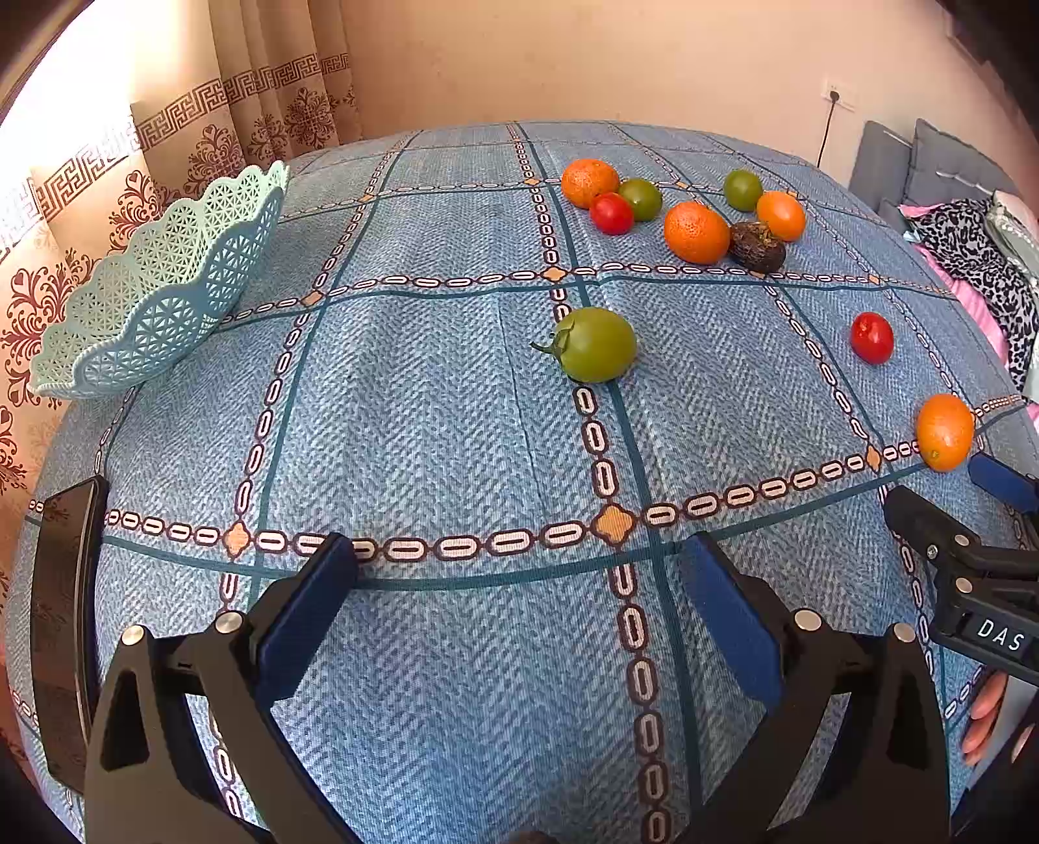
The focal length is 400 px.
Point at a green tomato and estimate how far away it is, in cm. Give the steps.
Location: (593, 344)
Opposite edges: (562, 319), (625, 371)
Size in the image = sqrt((625 - 562)^2 + (371 - 319)^2) = 82 px
True size: about 2.9 cm
Depth = focal length * true size / size in the image = 400 * 2.9 / 82 = 14.1 cm
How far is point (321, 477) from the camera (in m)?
0.12
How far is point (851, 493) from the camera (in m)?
0.11
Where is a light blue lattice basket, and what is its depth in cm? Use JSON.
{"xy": [186, 297], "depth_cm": 11.9}
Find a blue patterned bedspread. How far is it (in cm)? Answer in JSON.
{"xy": [521, 666], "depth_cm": 9.3}
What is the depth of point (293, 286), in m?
0.19
